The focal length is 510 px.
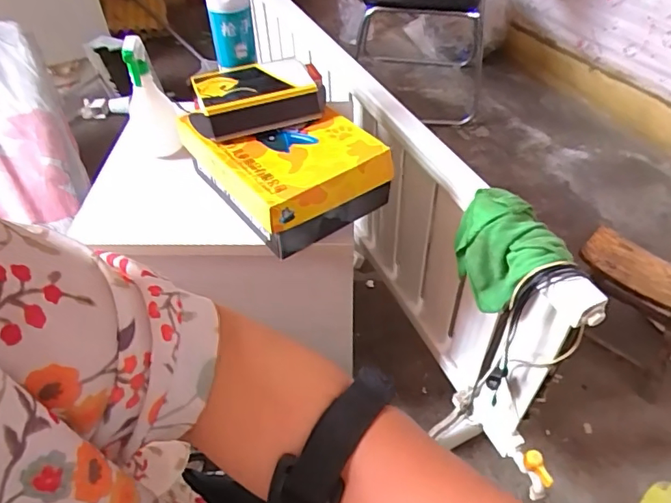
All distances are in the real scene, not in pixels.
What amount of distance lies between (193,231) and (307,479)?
740mm

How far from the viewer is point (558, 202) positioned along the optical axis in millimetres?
1618

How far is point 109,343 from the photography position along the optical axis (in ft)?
0.81

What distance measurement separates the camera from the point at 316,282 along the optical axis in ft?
2.78

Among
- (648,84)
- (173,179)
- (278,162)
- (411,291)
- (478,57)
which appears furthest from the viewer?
(478,57)

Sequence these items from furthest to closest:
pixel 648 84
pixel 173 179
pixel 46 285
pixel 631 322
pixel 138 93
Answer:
pixel 648 84
pixel 631 322
pixel 173 179
pixel 138 93
pixel 46 285

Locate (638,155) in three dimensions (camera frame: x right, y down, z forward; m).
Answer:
(1.105, -0.350, 1.874)

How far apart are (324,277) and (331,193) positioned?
0.607 ft

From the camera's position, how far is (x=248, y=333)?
0.969 feet

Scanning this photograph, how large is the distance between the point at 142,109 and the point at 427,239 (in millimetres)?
550

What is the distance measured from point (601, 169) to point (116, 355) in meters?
1.83

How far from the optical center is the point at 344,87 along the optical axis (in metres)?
1.03

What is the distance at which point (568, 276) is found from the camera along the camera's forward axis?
642mm

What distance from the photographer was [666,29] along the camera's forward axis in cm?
167.1

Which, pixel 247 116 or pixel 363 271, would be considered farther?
pixel 363 271

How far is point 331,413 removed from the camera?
0.862 feet

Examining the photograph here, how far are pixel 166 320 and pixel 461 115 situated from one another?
175.6 cm

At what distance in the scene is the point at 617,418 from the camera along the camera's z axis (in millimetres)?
1134

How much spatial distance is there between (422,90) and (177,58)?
102.0 cm

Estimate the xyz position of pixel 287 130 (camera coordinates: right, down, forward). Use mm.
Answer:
(-70, -176, 750)

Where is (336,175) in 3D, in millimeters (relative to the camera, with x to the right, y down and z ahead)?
(1, -102, 689)

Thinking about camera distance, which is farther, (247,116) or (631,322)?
(631,322)

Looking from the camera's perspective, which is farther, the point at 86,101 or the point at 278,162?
the point at 86,101
